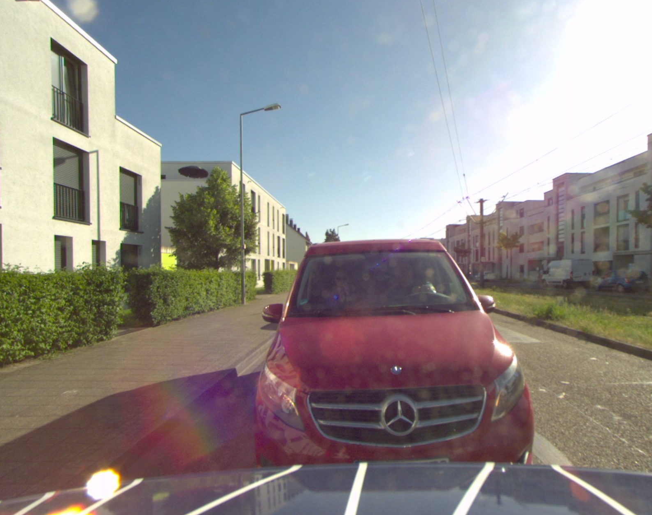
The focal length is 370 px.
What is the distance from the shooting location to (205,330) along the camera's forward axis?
33.9 ft

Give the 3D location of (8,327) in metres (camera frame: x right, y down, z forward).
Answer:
(-4.62, 1.06, 6.03)

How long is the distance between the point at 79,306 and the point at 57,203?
6.39 metres

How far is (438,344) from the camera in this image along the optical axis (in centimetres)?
257

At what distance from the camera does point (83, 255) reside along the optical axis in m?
12.9

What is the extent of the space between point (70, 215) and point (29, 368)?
7.41 metres

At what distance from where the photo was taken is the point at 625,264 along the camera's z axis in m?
29.6

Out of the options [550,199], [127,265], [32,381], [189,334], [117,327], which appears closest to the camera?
[32,381]

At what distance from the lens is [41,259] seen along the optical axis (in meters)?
11.3

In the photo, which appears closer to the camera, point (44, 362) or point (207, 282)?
point (44, 362)

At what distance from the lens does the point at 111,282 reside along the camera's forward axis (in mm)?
8214

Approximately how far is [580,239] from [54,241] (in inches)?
1827

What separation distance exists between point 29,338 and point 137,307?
3570 mm

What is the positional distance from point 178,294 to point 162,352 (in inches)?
150

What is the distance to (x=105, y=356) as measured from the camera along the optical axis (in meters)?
7.33

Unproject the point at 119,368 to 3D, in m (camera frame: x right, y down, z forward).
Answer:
(-3.32, 1.85, 6.48)

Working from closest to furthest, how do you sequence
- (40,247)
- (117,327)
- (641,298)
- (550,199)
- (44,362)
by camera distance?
(44,362) < (117,327) < (40,247) < (641,298) < (550,199)

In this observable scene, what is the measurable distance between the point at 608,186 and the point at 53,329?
4457cm

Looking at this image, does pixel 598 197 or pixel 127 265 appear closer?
pixel 127 265

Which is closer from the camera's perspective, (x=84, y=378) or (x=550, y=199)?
(x=84, y=378)

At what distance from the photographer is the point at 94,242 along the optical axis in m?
13.4

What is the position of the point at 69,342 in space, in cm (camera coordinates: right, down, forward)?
(-457, 156, 727)

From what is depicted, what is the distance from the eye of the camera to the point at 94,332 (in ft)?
25.6
